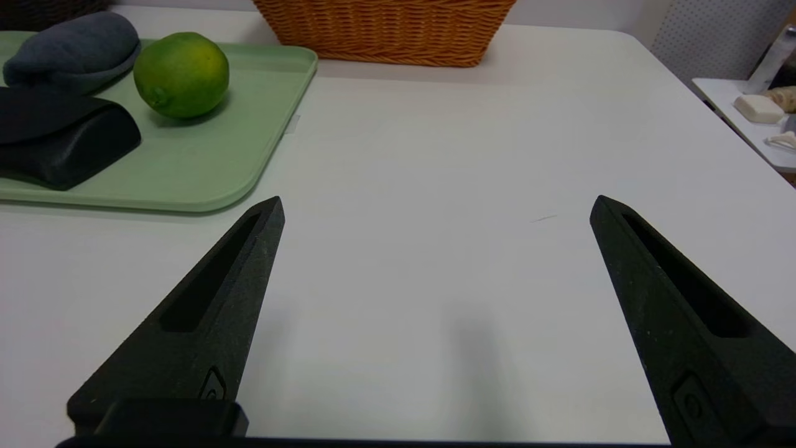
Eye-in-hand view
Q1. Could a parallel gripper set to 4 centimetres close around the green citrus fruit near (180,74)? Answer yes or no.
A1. No

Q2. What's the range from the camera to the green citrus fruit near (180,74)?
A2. It's roughly 0.300 metres from the lens.

